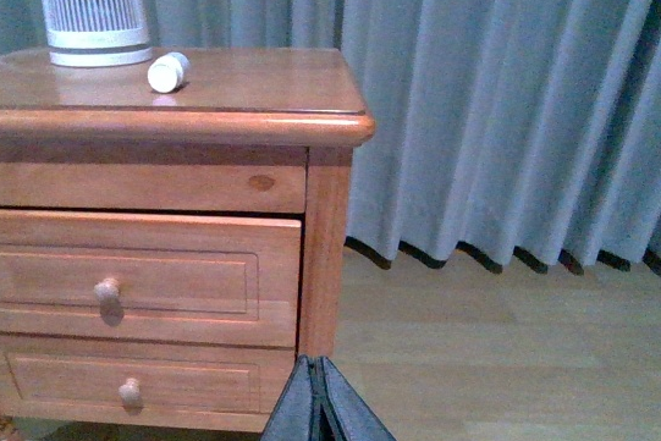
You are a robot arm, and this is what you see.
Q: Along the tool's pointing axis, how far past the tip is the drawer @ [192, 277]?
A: 0.339 m
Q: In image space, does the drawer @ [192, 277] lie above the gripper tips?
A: yes
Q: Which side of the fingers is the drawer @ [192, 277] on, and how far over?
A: left 0.087 m
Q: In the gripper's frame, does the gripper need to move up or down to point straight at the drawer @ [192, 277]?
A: down
